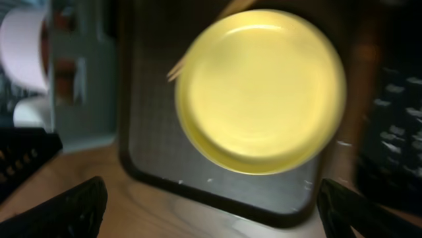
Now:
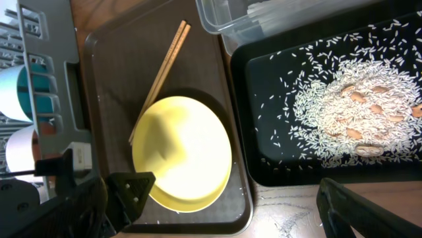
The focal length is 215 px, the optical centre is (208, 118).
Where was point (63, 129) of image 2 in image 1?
[83, 32]
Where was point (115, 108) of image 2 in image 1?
[160, 21]
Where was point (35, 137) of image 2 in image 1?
[45, 30]
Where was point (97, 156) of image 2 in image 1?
[121, 80]
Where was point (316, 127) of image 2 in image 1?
out of view
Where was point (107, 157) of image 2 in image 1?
[133, 85]
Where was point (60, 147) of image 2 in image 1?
[76, 53]
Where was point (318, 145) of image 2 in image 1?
out of view
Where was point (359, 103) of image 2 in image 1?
out of view
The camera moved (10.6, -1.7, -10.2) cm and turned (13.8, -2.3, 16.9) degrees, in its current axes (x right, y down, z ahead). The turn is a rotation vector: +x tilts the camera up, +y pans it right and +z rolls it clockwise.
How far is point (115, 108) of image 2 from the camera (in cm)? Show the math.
In image 1: (160, 21)
Lens distortion: small
Without the rotation = (160, 21) rotated by (-13.8, 2.3, -16.9) degrees = (155, 93)
Shift in x = 155 - 115 = 40 px
Pixels from centre = 155 - 208 = -53 px
Depth = (focal length * move right - pixels from centre * move ahead) / shift = (215 * 10.6 - (-53) * (-10.2)) / 40 = (2279 - 540.6) / 40 = 1738.4 / 40 = 43.5 cm
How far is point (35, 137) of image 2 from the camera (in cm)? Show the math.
In image 1: (45, 30)
Lens distortion: small
Without the rotation = (45, 30) rotated by (-13.8, 2.3, -16.9) degrees = (54, 132)
Shift in x = 54 - 35 = 19 px
Pixels from centre = 54 - 208 = -154 px
Depth = (focal length * move right - pixels from centre * move ahead) / shift = (215 * 10.6 - (-154) * (-10.2)) / 19 = (2279 - 1570.8) / 19 = 708.2 / 19 = 37.3 cm
